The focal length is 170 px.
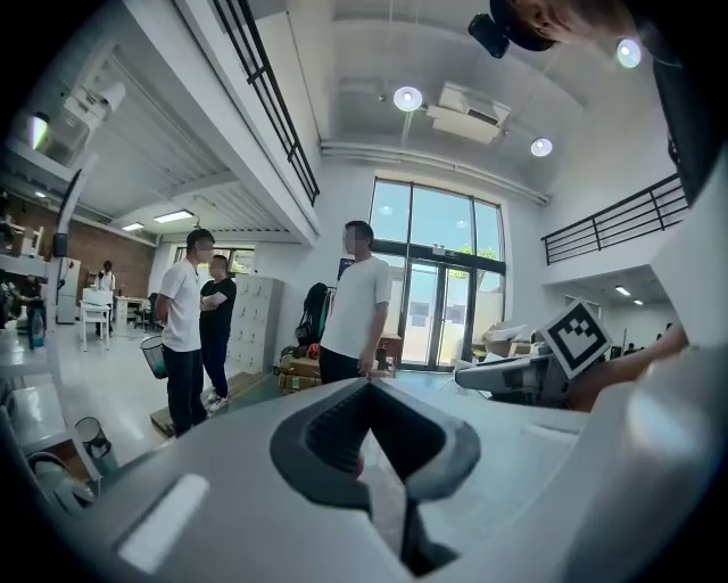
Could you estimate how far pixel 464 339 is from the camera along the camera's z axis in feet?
11.091

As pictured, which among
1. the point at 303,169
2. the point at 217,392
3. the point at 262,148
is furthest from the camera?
the point at 303,169

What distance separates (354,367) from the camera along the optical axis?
108.4 cm

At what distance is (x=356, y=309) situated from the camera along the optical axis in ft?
3.687

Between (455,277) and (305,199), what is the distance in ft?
10.778

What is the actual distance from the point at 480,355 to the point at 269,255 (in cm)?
479.7

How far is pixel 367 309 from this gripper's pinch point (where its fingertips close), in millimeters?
1015

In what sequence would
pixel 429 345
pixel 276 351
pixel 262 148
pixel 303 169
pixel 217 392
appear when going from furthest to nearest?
1. pixel 429 345
2. pixel 276 351
3. pixel 303 169
4. pixel 217 392
5. pixel 262 148

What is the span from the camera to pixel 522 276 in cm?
322.5

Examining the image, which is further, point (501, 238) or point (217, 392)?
point (501, 238)

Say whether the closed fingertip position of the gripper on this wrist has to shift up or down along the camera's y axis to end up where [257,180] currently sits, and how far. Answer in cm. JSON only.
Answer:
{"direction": "up", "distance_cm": 116.9}

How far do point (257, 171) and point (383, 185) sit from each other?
3164 millimetres

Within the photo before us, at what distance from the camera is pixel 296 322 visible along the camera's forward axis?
309.7 centimetres

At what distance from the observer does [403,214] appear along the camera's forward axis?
11.895ft

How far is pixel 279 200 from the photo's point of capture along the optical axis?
70.10 inches

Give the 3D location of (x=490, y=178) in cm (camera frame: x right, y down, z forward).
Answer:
(299.3, -278.1, 312.6)

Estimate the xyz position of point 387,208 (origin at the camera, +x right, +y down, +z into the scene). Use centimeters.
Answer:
(47.7, -192.0, 363.8)

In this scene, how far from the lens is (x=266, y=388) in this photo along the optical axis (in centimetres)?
193.0

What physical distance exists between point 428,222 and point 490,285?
2067 millimetres

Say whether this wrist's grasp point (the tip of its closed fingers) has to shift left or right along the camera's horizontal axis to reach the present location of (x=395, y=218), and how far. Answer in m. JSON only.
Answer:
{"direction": "right", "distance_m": 0.639}

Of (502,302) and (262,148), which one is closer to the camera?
(262,148)

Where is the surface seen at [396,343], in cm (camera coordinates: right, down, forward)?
(54.1, 89.0, 298.6)

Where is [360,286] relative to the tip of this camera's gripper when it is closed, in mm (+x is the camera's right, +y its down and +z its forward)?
(-49, -102, 1035)

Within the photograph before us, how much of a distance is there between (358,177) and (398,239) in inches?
67.14

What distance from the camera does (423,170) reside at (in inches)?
135.33

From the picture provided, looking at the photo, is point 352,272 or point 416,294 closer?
point 352,272

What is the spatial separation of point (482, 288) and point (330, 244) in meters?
3.484
